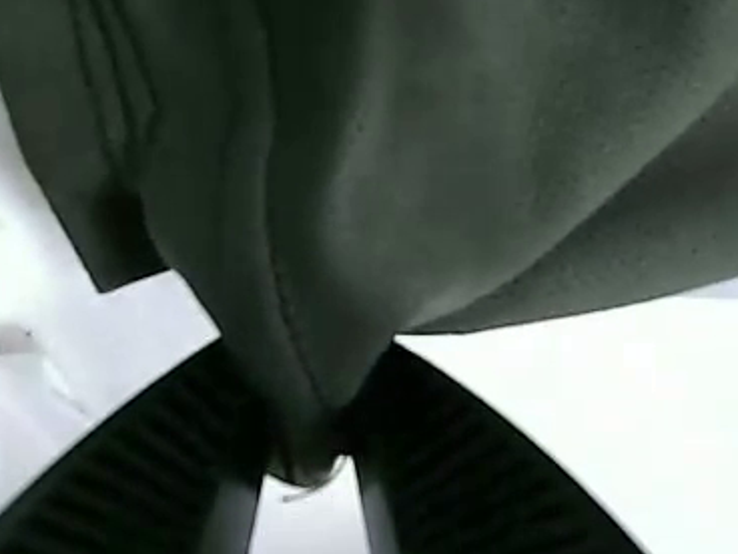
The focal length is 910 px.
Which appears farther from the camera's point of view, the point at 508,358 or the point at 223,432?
the point at 508,358

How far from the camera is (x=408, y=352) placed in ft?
0.407

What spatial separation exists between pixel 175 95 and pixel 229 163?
11 millimetres

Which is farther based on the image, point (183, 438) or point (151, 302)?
point (151, 302)

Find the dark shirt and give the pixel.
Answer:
[524, 27]

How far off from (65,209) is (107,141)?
0.042 ft

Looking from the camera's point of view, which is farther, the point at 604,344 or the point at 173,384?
the point at 604,344

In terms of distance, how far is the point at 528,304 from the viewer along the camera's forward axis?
151mm

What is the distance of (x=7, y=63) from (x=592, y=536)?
0.087m

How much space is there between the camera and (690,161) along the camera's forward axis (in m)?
0.140

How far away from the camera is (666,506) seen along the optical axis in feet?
0.698

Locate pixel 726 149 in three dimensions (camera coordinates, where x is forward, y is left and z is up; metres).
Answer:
(0.139, -0.054, 0.019)

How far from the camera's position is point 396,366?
12.2 centimetres

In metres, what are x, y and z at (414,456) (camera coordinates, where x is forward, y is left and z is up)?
(0.104, -0.005, -0.020)

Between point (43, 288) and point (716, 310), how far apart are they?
0.382 ft

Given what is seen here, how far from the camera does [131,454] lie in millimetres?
100

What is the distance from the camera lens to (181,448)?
103 mm

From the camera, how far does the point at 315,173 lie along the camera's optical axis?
0.119 meters
